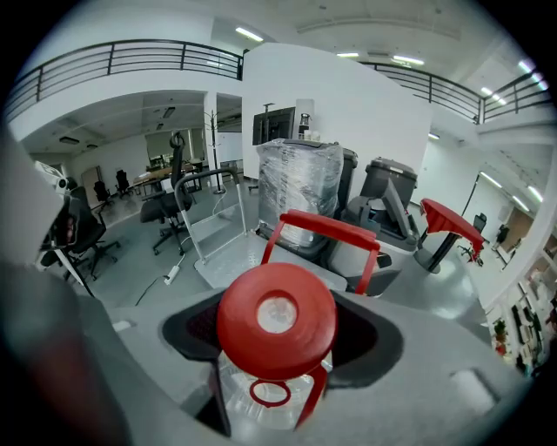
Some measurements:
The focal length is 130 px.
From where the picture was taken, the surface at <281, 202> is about 1.061 meters away.
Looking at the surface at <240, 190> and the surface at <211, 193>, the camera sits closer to the surface at <240, 190>.
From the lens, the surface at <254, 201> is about 2.452 meters away.
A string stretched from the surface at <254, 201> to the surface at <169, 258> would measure 1.690 meters.
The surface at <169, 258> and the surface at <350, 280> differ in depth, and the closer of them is the surface at <350, 280>.
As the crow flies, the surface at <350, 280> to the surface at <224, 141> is 4.292 meters.
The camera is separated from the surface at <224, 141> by 3.253 meters.
